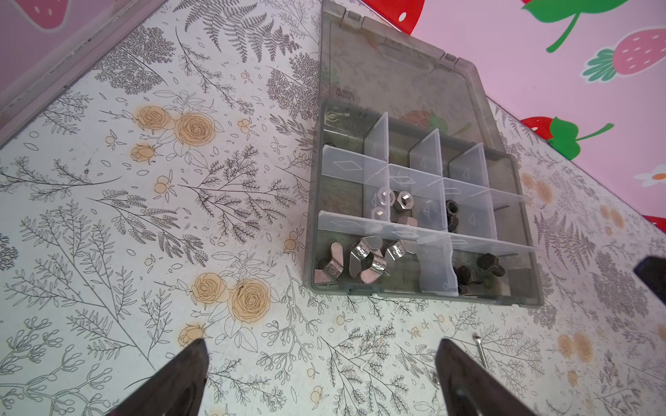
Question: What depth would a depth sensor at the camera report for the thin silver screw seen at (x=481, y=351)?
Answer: 29.1cm

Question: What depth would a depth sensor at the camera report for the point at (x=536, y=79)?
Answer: 41.5cm

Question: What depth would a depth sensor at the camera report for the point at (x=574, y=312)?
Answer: 36.0cm

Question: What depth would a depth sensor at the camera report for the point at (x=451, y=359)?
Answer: 8.8cm

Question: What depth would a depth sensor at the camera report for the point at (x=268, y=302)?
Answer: 23.2cm

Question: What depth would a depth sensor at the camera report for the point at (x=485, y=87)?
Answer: 45.3cm

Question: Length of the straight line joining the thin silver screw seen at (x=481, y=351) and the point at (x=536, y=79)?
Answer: 44.4cm

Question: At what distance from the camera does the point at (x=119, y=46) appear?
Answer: 25.3cm

